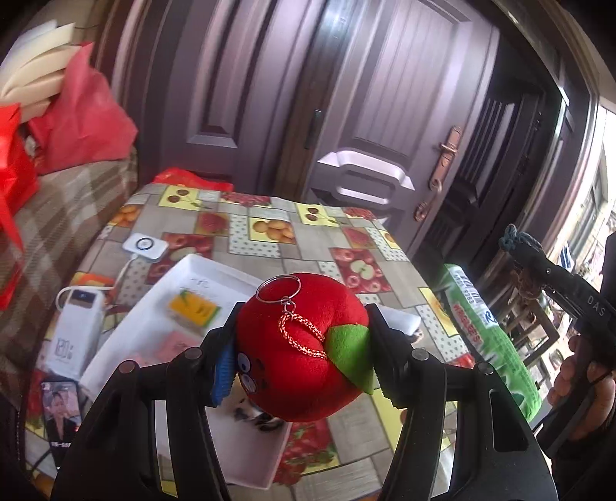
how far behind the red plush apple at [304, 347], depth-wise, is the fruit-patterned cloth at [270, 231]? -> Roughly 0.524 metres.
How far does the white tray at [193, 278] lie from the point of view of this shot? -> Roughly 0.404 metres.
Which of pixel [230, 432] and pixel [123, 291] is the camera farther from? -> Pixel [123, 291].
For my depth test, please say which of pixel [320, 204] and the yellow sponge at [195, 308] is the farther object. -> Pixel [320, 204].
